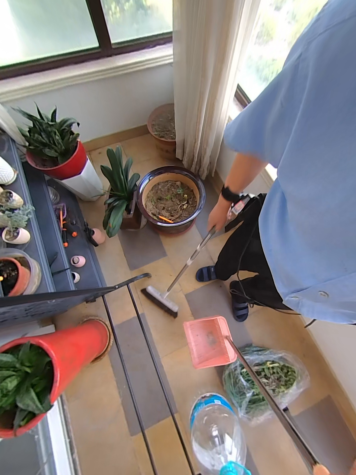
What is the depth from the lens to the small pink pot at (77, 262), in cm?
107.8
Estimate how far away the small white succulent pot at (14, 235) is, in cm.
71.0
